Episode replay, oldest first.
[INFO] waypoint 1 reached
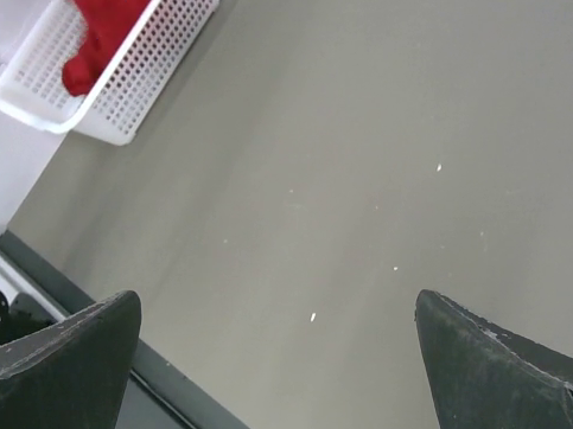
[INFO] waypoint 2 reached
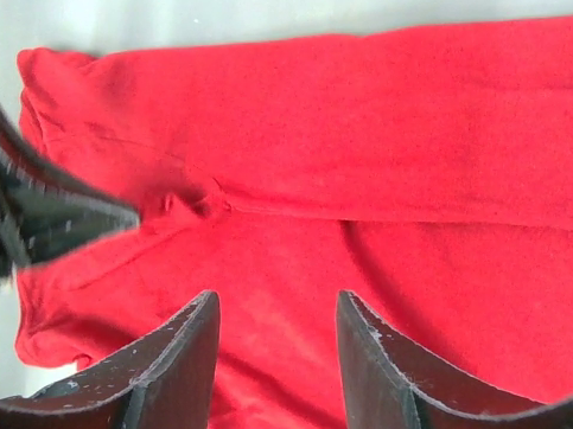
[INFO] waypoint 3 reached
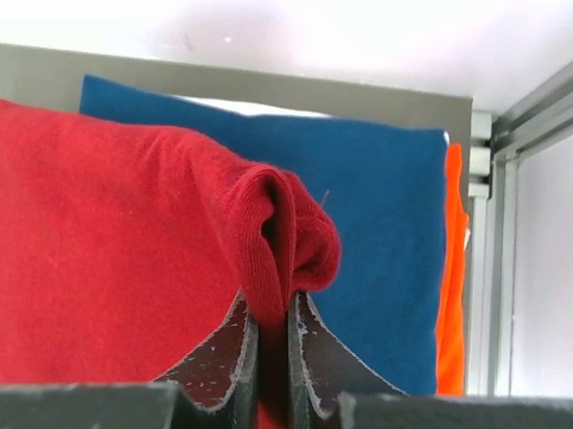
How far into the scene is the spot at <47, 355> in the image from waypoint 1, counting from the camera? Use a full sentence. Looking through the camera, the spot at <47, 355> in the image from waypoint 1 is about 9.0cm away.
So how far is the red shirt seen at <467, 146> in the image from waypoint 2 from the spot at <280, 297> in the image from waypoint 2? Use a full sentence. The red shirt seen at <467, 146> in the image from waypoint 2 and the spot at <280, 297> in the image from waypoint 2 are 16.4cm apart.
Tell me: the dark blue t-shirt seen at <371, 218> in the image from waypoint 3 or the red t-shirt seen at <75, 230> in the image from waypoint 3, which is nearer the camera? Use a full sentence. Measured from the camera, the closer of the dark blue t-shirt seen at <371, 218> in the image from waypoint 3 and the red t-shirt seen at <75, 230> in the image from waypoint 3 is the red t-shirt.
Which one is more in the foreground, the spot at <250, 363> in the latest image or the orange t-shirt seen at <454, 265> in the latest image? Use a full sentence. Between the spot at <250, 363> in the latest image and the orange t-shirt seen at <454, 265> in the latest image, the one that comes first in depth is the spot at <250, 363> in the latest image.
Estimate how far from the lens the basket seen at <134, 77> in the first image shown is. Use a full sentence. The camera is separated from the basket seen at <134, 77> in the first image shown by 62.8cm.
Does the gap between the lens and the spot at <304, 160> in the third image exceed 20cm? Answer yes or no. yes
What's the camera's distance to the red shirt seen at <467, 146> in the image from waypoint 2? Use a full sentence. The red shirt seen at <467, 146> in the image from waypoint 2 sits 27.3cm from the camera.
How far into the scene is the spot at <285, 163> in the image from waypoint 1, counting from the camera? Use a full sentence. Relative to the camera, the spot at <285, 163> in the image from waypoint 1 sits at a depth of 53.1cm.
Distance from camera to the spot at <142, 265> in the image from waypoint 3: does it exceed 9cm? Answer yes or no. yes
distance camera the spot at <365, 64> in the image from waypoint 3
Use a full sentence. The z-distance from the camera to the spot at <365, 64> in the image from waypoint 3 is 32.1cm.
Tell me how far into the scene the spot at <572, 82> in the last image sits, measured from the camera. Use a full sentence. The image puts the spot at <572, 82> in the last image at a depth of 29.3cm.
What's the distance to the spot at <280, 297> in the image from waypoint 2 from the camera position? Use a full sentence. The spot at <280, 297> in the image from waypoint 2 sits 34.2cm from the camera.
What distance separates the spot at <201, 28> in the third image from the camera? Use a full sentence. The spot at <201, 28> in the third image sits 29.8cm from the camera.
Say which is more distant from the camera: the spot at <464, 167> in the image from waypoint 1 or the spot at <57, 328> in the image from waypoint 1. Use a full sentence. Of the spot at <464, 167> in the image from waypoint 1 and the spot at <57, 328> in the image from waypoint 1, the one farther from the camera is the spot at <464, 167> in the image from waypoint 1.
